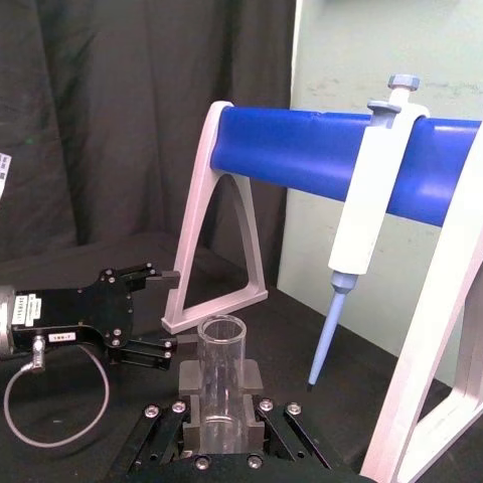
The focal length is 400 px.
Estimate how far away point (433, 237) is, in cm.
69.0
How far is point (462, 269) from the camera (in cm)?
24.2
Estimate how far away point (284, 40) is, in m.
0.80
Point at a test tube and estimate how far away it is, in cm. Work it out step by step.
Pixel: (222, 332)
Edge pixels: (201, 384), (242, 384)
Apparent span = 242 - 201 = 41 px
Actual span ~ 1.4 cm
Distance = focal length * actual span / apparent span = 400 * 1.4 / 41 = 13.7 cm
